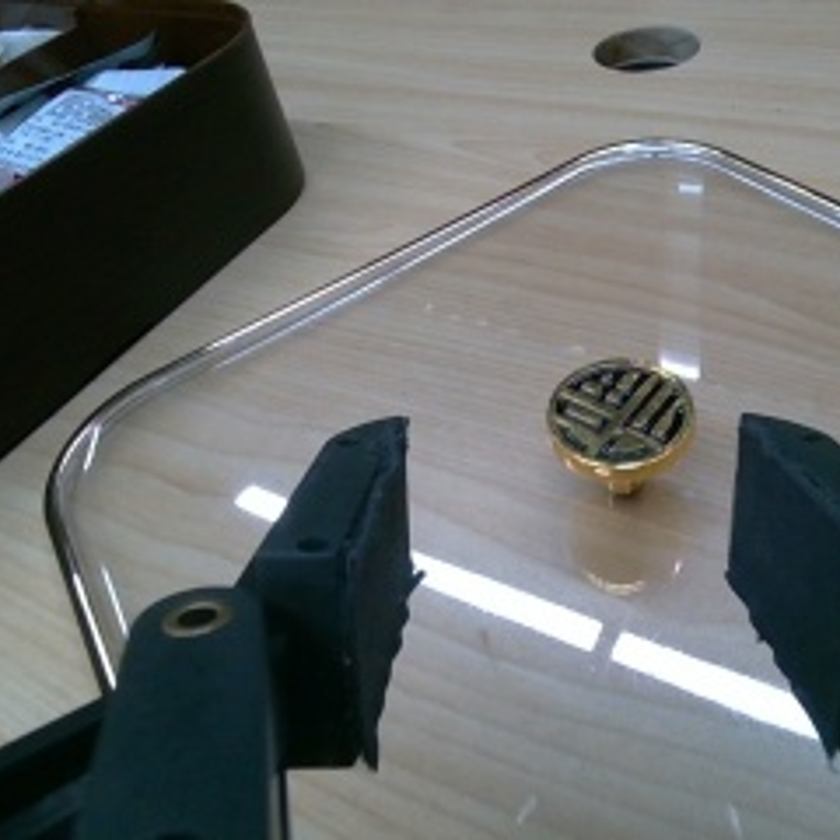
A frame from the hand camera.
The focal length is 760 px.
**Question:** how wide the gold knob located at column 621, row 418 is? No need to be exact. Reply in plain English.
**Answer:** From the image, the width of the gold knob located at column 621, row 418 is estimated at 3 centimetres.

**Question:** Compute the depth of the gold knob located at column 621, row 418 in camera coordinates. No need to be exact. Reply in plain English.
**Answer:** The depth of the gold knob located at column 621, row 418 is 17 centimetres.

